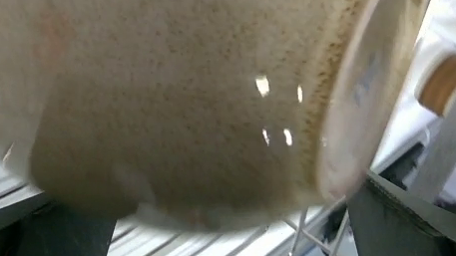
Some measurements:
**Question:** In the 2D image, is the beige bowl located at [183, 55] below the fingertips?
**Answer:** no

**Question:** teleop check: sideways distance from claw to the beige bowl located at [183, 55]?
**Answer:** 0.5 centimeters to the left

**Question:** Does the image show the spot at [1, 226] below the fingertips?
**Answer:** yes

